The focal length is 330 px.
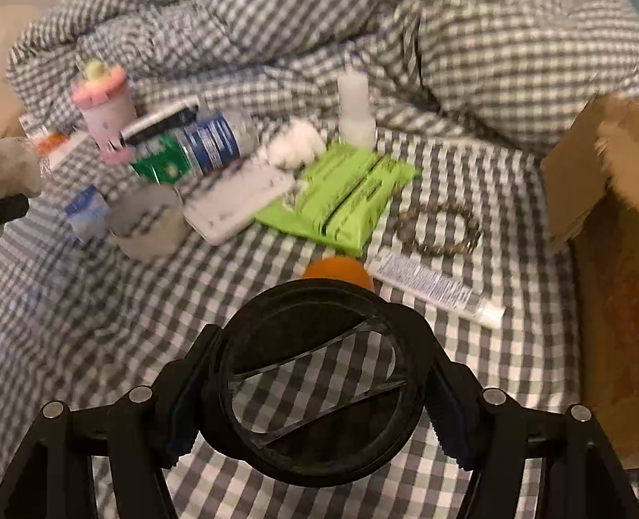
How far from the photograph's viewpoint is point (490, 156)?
34.1cm

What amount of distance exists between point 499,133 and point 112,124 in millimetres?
523

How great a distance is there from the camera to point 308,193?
28.3 centimetres

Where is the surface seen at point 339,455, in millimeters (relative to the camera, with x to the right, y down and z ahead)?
(6, 56, 80)

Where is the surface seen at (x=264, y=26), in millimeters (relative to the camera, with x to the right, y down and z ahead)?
(-68, -283, 318)

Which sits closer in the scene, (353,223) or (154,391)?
(154,391)

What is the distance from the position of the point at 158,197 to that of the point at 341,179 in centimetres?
20.1

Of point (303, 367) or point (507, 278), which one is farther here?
point (507, 278)

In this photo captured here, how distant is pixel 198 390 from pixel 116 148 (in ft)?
1.51

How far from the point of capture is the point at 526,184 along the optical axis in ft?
1.00

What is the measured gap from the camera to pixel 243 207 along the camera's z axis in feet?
0.97

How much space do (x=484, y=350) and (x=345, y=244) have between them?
138 mm

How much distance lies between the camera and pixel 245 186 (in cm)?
31.2

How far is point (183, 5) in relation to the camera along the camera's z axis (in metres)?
0.37

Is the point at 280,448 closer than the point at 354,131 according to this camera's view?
Yes

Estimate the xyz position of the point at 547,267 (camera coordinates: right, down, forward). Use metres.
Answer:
(0.207, 0.010, 0.244)

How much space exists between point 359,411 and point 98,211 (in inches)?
14.05

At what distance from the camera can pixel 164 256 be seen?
28.8 cm

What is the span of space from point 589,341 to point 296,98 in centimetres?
43.9

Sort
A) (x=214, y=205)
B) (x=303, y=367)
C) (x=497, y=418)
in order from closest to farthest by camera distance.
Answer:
(x=497, y=418), (x=303, y=367), (x=214, y=205)

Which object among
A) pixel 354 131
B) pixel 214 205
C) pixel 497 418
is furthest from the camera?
pixel 354 131

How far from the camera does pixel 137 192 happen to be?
31.7 centimetres

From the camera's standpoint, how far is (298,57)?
1.245ft
